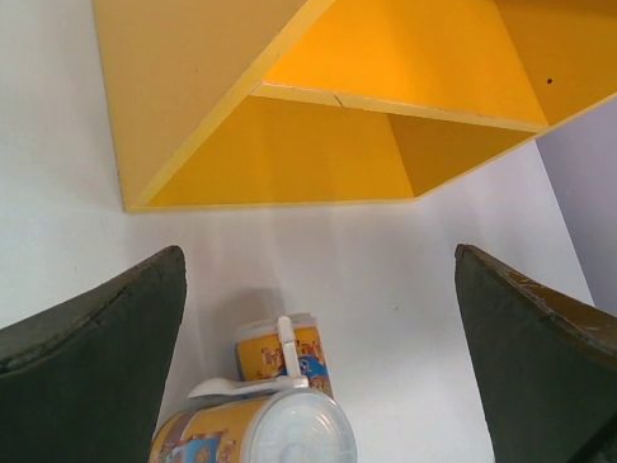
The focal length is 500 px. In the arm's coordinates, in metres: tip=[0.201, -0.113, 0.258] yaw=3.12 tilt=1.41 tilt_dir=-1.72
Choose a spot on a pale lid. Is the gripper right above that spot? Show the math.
Pale lid: pixel (298, 457)
Going straight down, the gripper lands at: (99, 370)
Gap right in the image ≈ 0.069 m
Gap up in the image ≈ -0.053 m
Image right, in the arm's axes = (cos(yaw), sin(yaw)) = (cos(3.12), sin(3.12)) = (-1.000, 0.022)
Image up, in the arm's axes = (-sin(yaw), cos(yaw)) = (-0.022, -1.000)
Move = gap right * image right + gap up * image up = 0.069 * (-1.000, 0.022) + (-0.053) * (-0.022, -1.000) = (-0.068, 0.055) m
New position = tip + move = (0.201, -0.113) + (-0.068, 0.055) = (0.133, -0.058) m
Distance to move = sqrt((-0.068)^2 + 0.055^2) = 0.087 m
Lined up (within 0.02 m)? 0.087 >= 0.02, so no
